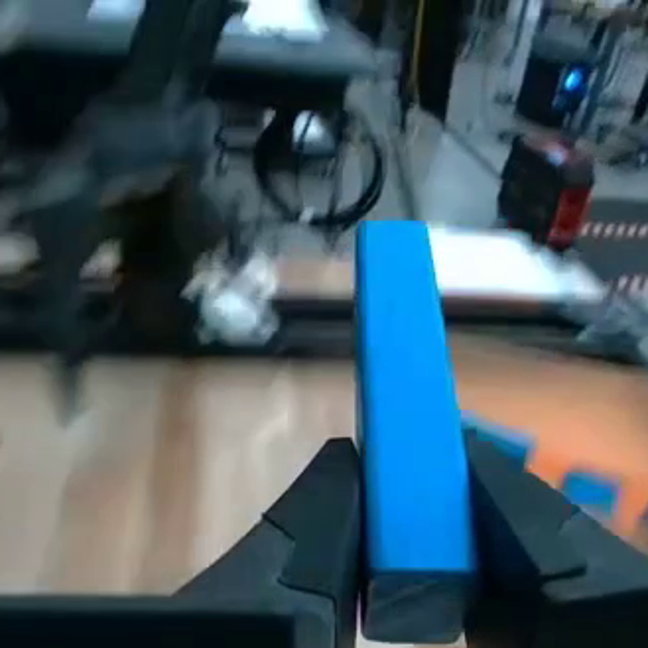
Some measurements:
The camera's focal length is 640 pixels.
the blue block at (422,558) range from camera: 8.0 centimetres
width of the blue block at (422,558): 1.5 centimetres
